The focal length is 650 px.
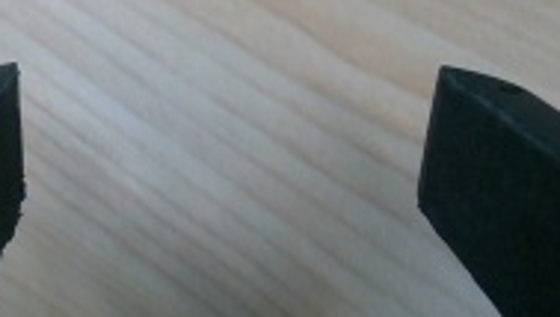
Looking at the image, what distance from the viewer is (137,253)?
0.128 metres

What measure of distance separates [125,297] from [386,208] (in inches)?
2.20

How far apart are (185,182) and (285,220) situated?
2.2cm

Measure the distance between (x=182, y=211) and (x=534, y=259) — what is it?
69 mm

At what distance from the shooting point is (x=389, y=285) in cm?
13.4

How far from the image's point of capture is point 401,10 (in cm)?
16.4

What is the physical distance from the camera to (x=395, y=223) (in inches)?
5.49

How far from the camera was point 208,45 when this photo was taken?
0.498 feet

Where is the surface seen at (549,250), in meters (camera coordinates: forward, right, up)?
(0.081, 0.030, -0.010)

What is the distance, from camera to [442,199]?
0.337ft

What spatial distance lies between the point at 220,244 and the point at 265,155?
2.2cm

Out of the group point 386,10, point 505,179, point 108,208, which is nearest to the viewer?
point 505,179

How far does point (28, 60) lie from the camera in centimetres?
14.2

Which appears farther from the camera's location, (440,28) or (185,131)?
(440,28)

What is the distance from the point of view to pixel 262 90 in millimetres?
148

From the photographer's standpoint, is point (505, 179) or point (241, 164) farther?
point (241, 164)

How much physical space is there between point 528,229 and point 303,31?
0.086 meters

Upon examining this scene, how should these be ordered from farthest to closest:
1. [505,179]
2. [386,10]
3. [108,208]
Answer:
1. [386,10]
2. [108,208]
3. [505,179]

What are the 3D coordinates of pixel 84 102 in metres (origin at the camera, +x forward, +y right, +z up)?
(0.140, -0.044, 0.012)

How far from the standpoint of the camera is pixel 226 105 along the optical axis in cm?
14.5

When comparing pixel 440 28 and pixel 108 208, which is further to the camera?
pixel 440 28

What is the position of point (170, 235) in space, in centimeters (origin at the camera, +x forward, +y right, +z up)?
(13.1, -2.2, -1.5)
